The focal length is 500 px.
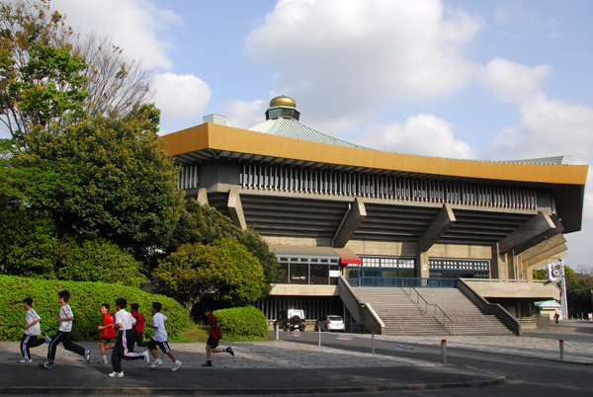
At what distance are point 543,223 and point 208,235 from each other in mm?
31737

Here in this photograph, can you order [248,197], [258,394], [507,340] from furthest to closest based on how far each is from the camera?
[248,197], [507,340], [258,394]

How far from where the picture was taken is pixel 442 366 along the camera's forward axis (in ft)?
50.8

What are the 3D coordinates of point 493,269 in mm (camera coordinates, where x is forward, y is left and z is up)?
(47875, -18881, -6767)

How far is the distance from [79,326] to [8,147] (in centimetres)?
888

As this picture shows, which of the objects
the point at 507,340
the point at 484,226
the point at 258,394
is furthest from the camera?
the point at 484,226

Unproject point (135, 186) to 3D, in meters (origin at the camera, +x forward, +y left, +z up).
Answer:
(22.81, 7.33, 0.56)

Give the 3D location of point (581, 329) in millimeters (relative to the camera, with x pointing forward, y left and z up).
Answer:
(47906, -27322, -12548)

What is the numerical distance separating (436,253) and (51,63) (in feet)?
115

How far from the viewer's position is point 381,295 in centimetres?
3759

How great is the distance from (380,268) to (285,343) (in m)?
23.1

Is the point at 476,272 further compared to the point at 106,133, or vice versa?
the point at 476,272

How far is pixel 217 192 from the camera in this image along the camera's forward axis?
36531 millimetres

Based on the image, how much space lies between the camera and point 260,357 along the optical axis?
16188 millimetres

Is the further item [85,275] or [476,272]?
[476,272]

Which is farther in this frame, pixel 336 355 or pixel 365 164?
pixel 365 164

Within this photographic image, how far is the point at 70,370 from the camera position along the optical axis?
1121 centimetres

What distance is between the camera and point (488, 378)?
515 inches

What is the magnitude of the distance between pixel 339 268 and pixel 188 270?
19.0m

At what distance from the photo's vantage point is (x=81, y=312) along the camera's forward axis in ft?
58.4

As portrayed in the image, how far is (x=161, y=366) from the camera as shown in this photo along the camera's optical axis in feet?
41.9

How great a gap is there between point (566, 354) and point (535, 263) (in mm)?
33990

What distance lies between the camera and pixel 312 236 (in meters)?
42.7
